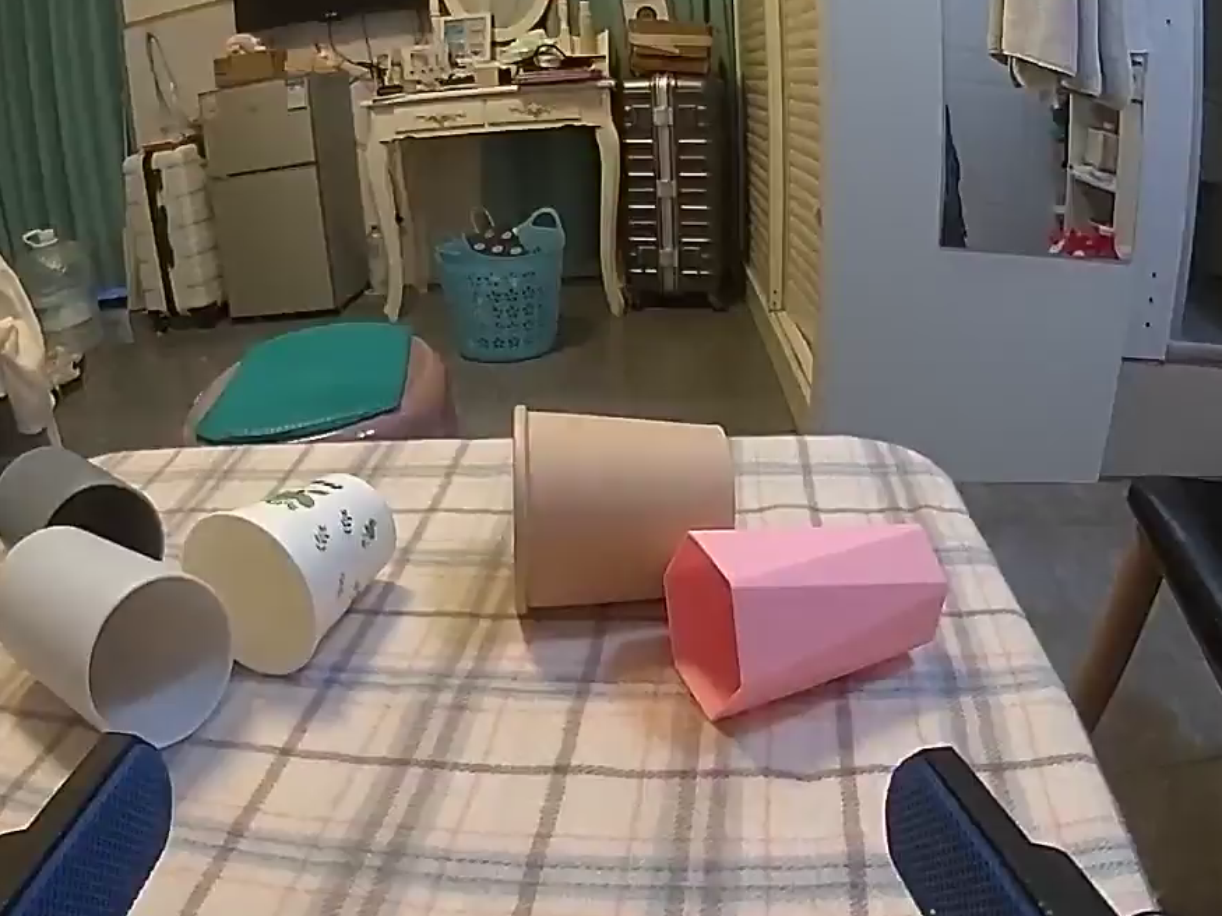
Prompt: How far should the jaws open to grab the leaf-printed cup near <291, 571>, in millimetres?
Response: 56 mm.

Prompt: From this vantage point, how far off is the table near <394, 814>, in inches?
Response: 10.8 in.

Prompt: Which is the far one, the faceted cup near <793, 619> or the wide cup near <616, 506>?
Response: The wide cup.

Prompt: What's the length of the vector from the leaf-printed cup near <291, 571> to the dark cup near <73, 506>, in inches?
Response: 5.2 in.

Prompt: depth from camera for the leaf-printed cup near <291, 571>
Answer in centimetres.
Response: 31.8 cm.

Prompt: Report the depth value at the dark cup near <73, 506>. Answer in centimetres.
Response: 36.1 cm.

